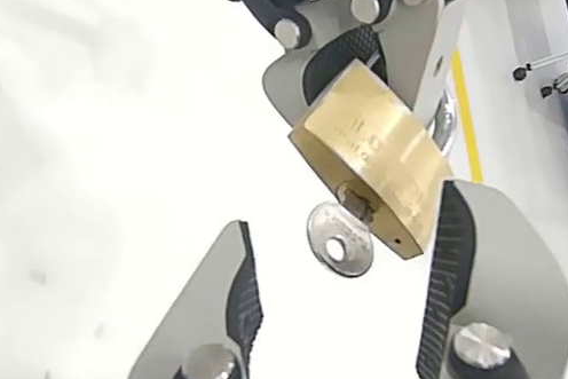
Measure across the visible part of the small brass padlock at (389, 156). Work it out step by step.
Real size ~ 3.0 cm
Endpoints: (343, 203), (421, 124)
Apparent size = sqrt((421 - 343)**2 + (203 - 124)**2) = 111 px
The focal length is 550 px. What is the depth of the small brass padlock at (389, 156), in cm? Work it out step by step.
Depth = focal length * real size / apparent size = 550 * 3.0 / 111 = 14.9 cm
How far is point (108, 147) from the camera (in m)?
0.31
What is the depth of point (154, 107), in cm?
33.2
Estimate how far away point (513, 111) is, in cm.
259.2
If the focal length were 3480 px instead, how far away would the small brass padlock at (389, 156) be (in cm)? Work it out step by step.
Depth = focal length * real size / apparent size = 3480 * 3.0 / 111 = 94.1 cm
